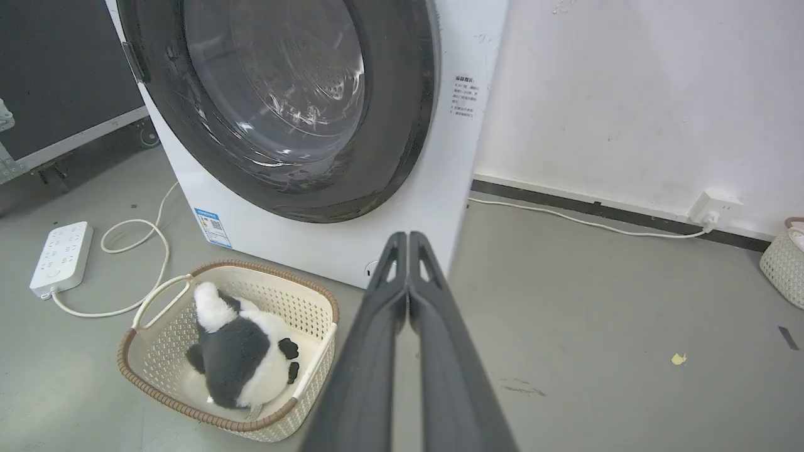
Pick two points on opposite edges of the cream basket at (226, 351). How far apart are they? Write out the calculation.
Real size ≈ 25.4 cm
Edges: (197, 420), (264, 267)
Size in the image = sqrt((264 - 197)^2 + (420 - 267)^2) = 167 px
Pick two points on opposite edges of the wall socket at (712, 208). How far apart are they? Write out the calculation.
Real size ≈ 11.8 cm
Edges: (694, 203), (736, 216)
Size in the image = sqrt((736 - 694)^2 + (216 - 203)^2) = 44 px
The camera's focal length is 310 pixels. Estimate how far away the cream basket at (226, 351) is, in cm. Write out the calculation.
Depth = focal length * real size / size in the image = 310 * 25.4 / 167 = 47.1 cm
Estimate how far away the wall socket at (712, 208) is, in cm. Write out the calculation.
Depth = focal length * real size / size in the image = 310 * 11.8 / 44 = 83.1 cm
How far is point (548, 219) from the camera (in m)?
0.974
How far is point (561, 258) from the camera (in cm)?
84.1
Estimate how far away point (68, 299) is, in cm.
66.5
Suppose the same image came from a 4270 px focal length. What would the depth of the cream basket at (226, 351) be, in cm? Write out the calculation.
Depth = focal length * real size / size in the image = 4270 * 25.4 / 167 = 649.4 cm
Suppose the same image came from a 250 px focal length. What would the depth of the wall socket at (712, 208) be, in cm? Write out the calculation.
Depth = focal length * real size / size in the image = 250 * 11.8 / 44 = 67.0 cm
